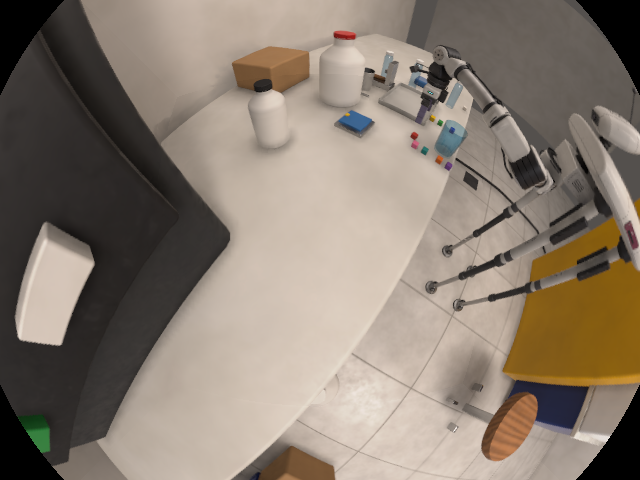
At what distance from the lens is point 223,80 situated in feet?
2.618

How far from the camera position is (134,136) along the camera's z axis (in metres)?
0.167

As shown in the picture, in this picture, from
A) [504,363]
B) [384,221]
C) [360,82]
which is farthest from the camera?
[504,363]

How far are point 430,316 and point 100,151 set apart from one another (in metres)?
1.651

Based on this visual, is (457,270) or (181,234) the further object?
(457,270)

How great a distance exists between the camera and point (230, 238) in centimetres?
51.4

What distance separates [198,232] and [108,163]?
274 mm

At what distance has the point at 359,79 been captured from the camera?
608mm

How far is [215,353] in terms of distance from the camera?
1.341 feet

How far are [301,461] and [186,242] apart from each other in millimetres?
1443

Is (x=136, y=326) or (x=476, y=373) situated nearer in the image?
(x=136, y=326)

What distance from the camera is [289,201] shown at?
555 mm

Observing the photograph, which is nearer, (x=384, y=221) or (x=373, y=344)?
(x=384, y=221)

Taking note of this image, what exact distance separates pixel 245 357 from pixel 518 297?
2.219 m

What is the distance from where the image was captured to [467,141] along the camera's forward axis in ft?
6.490

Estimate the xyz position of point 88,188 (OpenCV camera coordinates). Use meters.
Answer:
(-0.220, -0.049, 0.108)

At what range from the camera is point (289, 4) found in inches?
25.85

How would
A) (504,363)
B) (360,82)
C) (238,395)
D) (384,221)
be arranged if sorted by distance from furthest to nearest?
(504,363) > (360,82) > (384,221) > (238,395)

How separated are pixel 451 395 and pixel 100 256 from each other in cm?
189.5

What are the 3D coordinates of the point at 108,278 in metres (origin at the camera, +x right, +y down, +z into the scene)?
(-0.271, 0.049, 0.171)

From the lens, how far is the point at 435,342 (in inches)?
47.73

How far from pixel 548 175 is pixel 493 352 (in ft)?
5.071

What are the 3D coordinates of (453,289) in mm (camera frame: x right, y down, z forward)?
(1009, 374, 1349)
